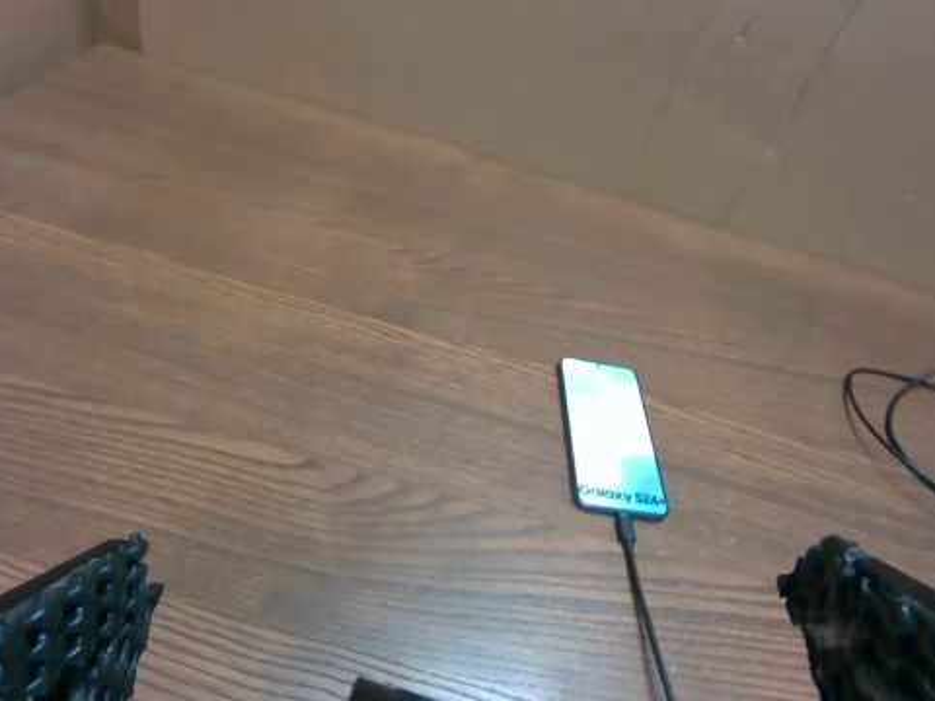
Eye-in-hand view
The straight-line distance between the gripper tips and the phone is 43.6 cm.
